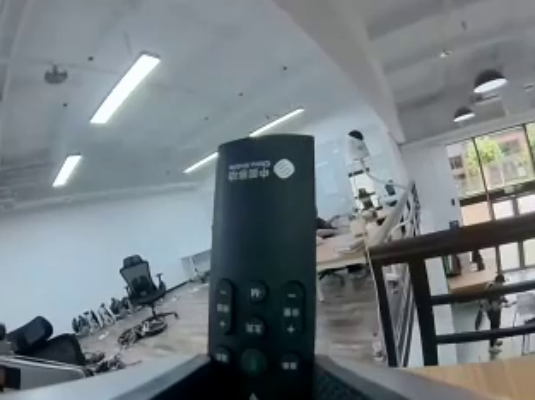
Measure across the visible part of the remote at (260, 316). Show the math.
True size ≈ 4.1 cm
Opposite edges: (209, 316), (313, 318)
Apparent size = √((313 - 209)² + (318 - 316)²) = 104 px
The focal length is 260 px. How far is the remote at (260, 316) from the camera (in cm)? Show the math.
Depth = focal length · true size / apparent size = 260 · 4.1 / 104 = 10.2 cm
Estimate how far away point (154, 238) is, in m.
6.175
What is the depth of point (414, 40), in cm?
336.6
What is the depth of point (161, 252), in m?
6.235
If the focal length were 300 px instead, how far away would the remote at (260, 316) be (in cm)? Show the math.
Depth = focal length · true size / apparent size = 300 · 4.1 / 104 = 11.8 cm
